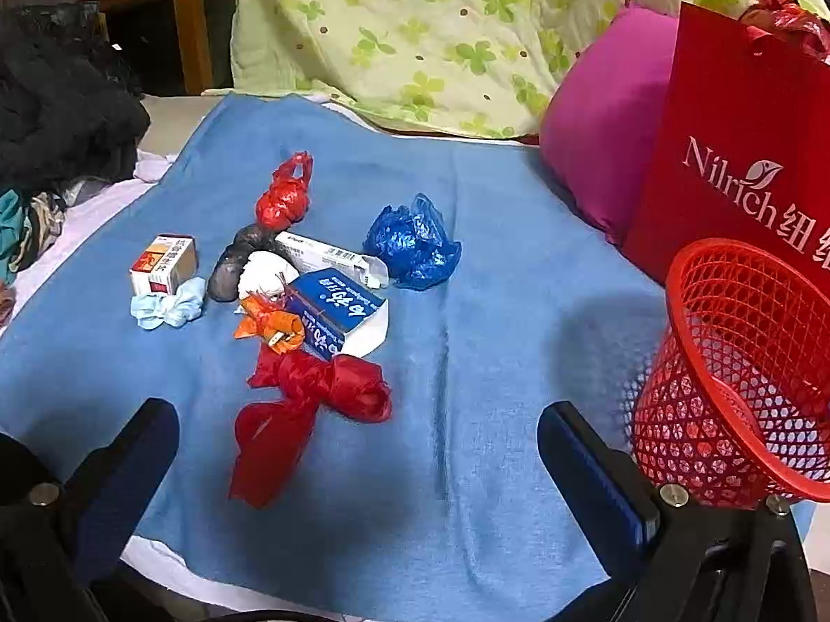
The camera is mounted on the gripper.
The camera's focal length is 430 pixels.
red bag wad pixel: column 309, row 402
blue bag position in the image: column 411, row 240
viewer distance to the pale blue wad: 40 centimeters.
